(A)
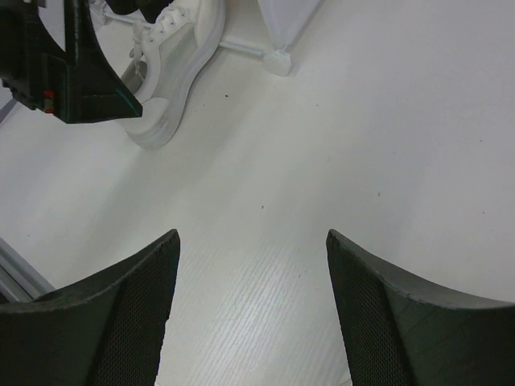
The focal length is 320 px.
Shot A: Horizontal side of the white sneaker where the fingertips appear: right
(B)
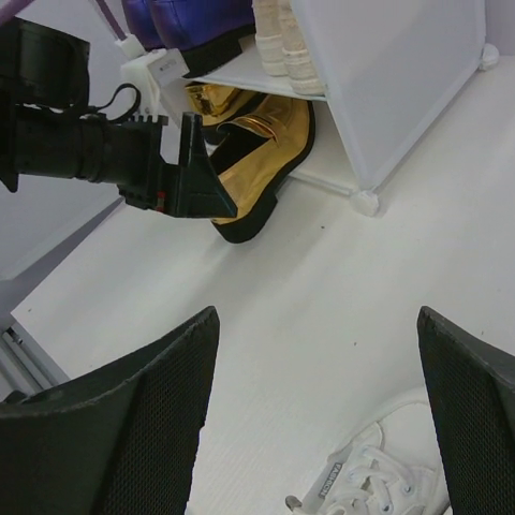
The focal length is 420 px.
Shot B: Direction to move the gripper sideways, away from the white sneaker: left.
